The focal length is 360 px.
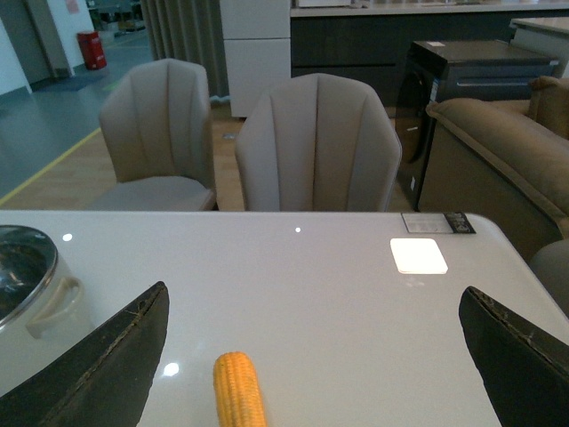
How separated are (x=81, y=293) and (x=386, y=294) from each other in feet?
1.471

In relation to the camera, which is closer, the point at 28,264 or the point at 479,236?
the point at 28,264

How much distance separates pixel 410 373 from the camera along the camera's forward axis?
0.464 meters

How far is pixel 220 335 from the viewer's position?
0.513m

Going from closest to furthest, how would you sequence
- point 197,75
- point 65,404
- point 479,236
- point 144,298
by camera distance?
point 65,404 → point 144,298 → point 479,236 → point 197,75

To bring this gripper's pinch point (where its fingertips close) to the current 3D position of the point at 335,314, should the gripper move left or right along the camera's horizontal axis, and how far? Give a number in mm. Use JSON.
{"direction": "right", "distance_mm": 71}

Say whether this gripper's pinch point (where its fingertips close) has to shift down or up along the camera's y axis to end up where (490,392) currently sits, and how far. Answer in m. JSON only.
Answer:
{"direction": "down", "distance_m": 0.021}

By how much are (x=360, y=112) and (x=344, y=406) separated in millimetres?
804

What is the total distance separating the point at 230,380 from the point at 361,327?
22.6 centimetres

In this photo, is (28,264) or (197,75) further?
(197,75)

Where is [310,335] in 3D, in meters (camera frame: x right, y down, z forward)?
(0.038, 0.172, 0.515)

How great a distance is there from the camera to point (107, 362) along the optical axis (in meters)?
0.070

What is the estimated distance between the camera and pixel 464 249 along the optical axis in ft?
2.272

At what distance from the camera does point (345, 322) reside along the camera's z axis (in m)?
0.538

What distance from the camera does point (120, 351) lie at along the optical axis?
7.4 centimetres

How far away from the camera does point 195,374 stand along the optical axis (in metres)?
0.450

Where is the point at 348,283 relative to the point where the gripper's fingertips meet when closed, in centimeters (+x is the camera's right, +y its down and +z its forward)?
(10.4, 9.2, 51.7)

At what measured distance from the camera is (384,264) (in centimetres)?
65.8

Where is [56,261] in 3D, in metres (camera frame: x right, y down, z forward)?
(-0.261, 0.049, 0.401)

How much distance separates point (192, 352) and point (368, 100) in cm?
81.9

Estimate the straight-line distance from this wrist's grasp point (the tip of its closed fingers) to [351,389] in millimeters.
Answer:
401

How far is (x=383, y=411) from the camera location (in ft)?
1.378

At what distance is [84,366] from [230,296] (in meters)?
0.535

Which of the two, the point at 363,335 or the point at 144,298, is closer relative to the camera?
the point at 144,298

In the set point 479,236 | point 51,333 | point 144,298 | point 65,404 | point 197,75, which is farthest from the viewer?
point 197,75

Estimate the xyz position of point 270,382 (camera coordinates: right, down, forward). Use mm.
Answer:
(-18, 207, 444)

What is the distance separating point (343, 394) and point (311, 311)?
14.5 centimetres
